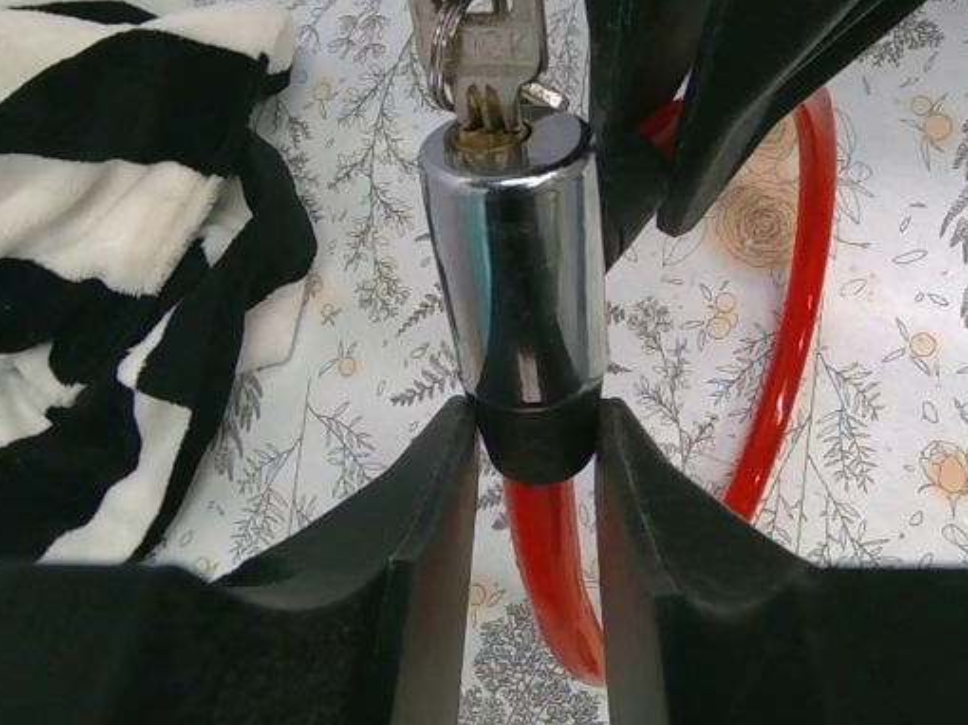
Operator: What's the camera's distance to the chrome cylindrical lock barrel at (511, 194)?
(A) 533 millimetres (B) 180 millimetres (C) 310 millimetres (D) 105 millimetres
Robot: D
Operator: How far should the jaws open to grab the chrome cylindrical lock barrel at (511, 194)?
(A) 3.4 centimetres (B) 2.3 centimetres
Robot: B
